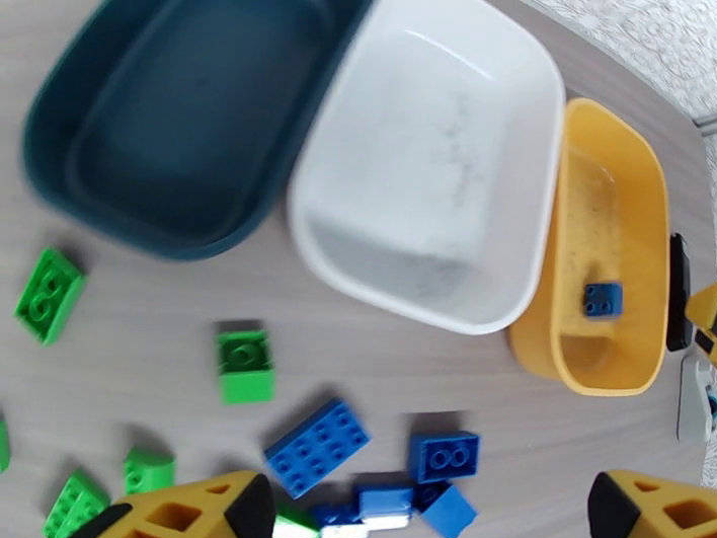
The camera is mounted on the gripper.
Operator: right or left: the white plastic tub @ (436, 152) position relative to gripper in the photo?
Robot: Right
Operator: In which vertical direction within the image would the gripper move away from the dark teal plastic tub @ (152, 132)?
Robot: Down
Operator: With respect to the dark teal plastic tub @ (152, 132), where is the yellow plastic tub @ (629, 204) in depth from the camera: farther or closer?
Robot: Farther
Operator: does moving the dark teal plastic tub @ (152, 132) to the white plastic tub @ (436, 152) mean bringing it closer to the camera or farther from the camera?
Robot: Farther
